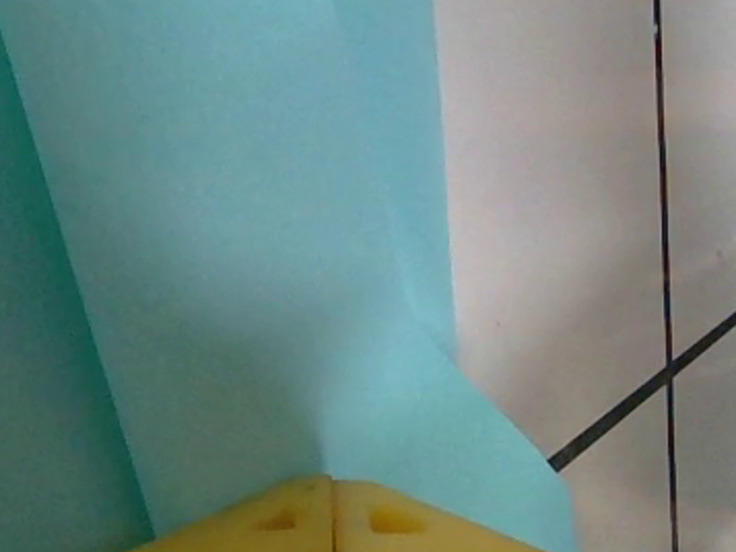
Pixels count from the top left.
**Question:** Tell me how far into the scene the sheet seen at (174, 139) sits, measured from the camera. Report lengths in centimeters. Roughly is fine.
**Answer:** The sheet seen at (174, 139) sits about 7 centimeters away.

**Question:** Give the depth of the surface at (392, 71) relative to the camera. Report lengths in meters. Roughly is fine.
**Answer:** Depth: 0.11 meters.

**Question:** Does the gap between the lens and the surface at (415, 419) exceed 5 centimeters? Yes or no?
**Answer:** Yes

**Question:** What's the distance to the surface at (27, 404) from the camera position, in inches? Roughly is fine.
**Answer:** It's about 3 inches away.

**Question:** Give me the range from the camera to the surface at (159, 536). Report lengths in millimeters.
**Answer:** Depth: 81 millimeters.

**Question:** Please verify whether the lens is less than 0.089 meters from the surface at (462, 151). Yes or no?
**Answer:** No

